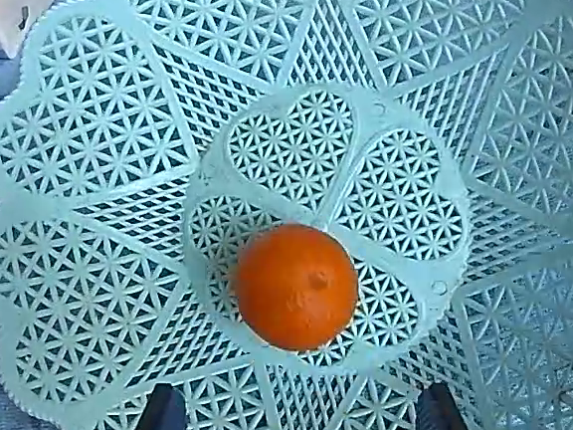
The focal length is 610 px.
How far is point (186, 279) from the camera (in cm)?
19.5
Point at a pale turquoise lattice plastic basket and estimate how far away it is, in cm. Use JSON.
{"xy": [502, 93], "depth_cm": 18.3}
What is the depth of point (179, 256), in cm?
19.6
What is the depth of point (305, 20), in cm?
19.5
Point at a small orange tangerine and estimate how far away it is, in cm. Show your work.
Position in the image: (298, 285)
Edge pixels: (252, 332), (337, 240)
Apparent size = √((337 − 252)² + (332 − 240)²) = 125 px
Real size ≈ 3.7 cm
Distance = focal length × real size / apparent size = 610 × 3.7 / 125 = 18.1 cm
